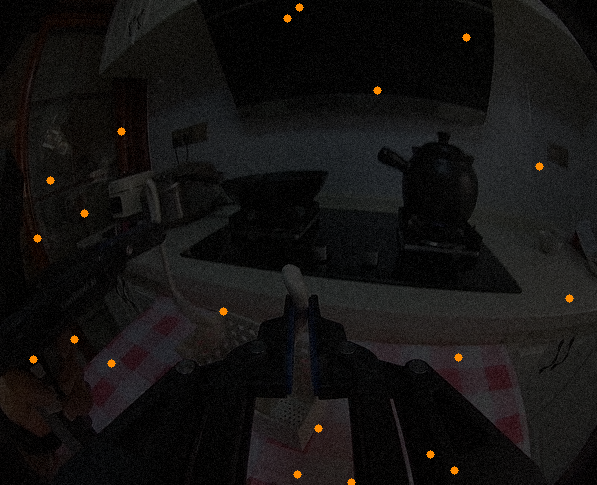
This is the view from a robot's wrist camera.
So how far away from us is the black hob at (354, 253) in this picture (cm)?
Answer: 49.9 cm
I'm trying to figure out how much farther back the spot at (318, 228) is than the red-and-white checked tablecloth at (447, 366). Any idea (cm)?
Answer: 34.5 cm
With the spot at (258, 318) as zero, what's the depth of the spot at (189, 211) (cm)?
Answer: 32.7 cm
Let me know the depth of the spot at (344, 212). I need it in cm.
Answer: 77.6 cm
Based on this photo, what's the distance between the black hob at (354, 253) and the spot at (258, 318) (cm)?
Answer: 24.7 cm
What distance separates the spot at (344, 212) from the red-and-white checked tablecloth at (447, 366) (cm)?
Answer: 58.6 cm
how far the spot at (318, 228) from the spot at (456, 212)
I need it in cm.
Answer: 37.2 cm
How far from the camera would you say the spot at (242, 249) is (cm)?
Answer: 54.0 cm
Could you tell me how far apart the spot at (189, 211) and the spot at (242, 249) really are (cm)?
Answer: 36.9 cm
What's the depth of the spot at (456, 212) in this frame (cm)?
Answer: 44.4 cm
